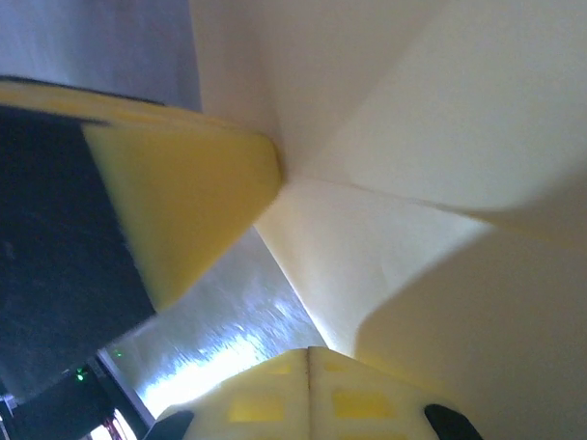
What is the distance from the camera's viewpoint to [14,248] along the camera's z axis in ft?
0.200

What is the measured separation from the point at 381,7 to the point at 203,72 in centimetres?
5.6

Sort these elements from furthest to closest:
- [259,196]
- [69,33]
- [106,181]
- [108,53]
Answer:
1. [69,33]
2. [108,53]
3. [259,196]
4. [106,181]

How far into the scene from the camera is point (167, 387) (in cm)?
22.4

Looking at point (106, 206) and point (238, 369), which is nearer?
point (106, 206)

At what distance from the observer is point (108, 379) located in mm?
343

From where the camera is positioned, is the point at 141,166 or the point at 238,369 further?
the point at 238,369

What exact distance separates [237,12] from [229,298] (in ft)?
0.290

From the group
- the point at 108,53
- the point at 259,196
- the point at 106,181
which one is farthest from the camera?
the point at 108,53

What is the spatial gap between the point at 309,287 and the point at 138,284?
44 mm

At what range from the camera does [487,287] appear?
0.063m

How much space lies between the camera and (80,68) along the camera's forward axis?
162mm

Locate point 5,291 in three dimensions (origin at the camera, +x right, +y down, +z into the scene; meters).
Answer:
(-0.048, 0.012, 0.063)

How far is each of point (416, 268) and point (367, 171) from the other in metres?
0.021

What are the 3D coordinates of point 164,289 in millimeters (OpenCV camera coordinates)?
(-23, 13, 69)

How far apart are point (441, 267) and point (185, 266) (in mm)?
47

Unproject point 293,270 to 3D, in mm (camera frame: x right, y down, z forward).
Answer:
(0, 13, 100)

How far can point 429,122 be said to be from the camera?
6.1cm

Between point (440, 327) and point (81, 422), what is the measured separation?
1.240 feet

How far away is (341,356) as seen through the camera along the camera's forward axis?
0.275 ft

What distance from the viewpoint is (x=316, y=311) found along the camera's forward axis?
98mm

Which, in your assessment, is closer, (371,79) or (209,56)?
(371,79)

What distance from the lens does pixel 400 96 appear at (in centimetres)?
6.3
